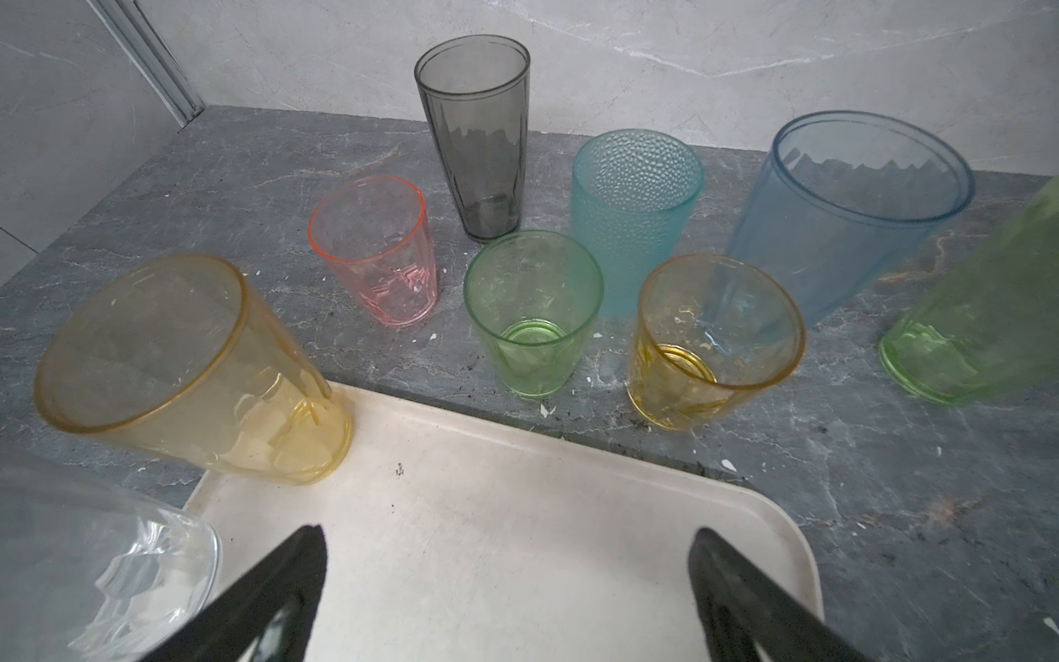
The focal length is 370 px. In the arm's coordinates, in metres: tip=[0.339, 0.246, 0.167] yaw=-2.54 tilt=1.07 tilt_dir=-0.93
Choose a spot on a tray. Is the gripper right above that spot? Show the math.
Tray: at (515, 545)
Where the gripper would land: (530, 580)
Gap right in the image ≈ -0.009 m
Gap up in the image ≈ 0.017 m
Image right, in the arm's axes = (cos(yaw), sin(yaw)) = (cos(-2.54), sin(-2.54)) = (-0.824, -0.566)
Image up, in the arm's axes = (-sin(yaw), cos(yaw)) = (0.566, -0.824)
Move = gap right × image right + gap up × image up = -0.009 × (-0.824, -0.566) + 0.017 × (0.566, -0.824) = (0.017, -0.009) m
Target = tip + move = (0.339, 0.246) + (0.017, -0.009) = (0.356, 0.237) m
Length of the move = √(0.017² + (-0.009)²) = 0.019 m
Lined up (within 0.02 m)? 0.019 < 0.02, so yes
